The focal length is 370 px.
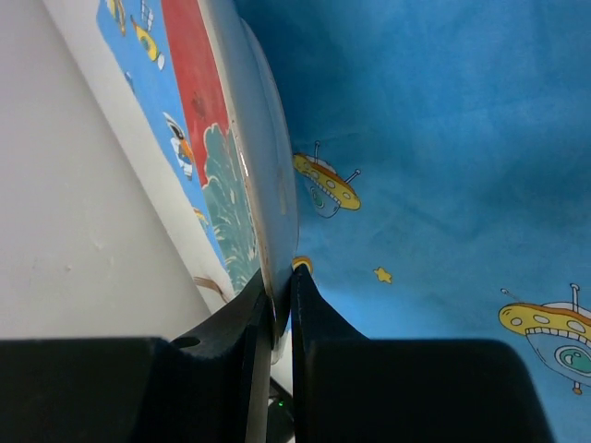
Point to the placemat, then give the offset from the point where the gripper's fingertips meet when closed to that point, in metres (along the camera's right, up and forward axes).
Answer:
(434,166), offset (0.059, 0.042, -0.007)

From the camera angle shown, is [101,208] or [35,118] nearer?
[35,118]

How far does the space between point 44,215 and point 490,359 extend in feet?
2.390

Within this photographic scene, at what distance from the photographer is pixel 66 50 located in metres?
0.590

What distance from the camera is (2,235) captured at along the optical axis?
0.582 m

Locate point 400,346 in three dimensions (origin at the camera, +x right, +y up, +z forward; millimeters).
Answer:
(9, -11, 33)

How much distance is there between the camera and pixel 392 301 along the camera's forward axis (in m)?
0.212

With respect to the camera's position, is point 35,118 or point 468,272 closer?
point 468,272

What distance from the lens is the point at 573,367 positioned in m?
0.138

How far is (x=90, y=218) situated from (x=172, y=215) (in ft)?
0.583

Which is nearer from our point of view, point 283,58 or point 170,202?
point 283,58

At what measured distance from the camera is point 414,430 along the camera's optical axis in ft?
0.093

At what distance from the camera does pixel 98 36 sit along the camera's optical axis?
0.417 metres

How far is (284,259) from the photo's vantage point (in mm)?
130

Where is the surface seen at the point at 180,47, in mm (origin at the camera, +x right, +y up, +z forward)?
(-82, 125, 255)

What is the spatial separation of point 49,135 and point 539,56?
2.284 ft

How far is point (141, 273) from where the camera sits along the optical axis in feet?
2.338

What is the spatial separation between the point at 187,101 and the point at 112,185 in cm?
45.1
